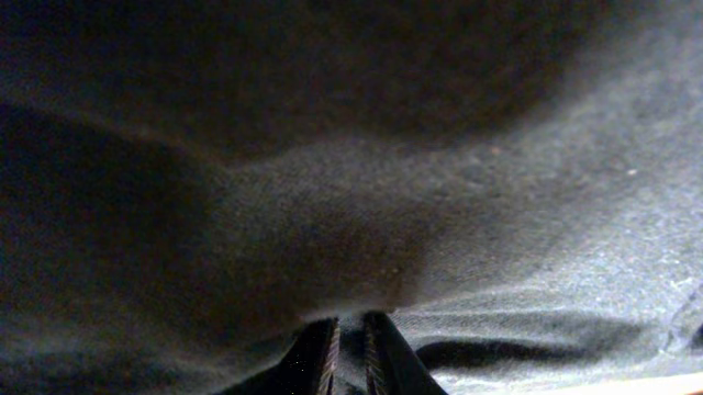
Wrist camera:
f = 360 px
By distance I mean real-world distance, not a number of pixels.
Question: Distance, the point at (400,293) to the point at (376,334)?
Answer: ~20 millimetres.

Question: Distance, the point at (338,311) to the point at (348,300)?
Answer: ~5 millimetres.

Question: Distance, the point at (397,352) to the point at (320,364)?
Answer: ~15 millimetres.

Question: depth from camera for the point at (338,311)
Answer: ~97 millimetres.

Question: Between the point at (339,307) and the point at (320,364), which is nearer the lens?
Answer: The point at (320,364).

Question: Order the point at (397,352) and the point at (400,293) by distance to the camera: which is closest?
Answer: The point at (397,352).

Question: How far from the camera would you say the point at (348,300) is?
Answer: ~95 millimetres.

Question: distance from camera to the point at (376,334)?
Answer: ~77 millimetres.

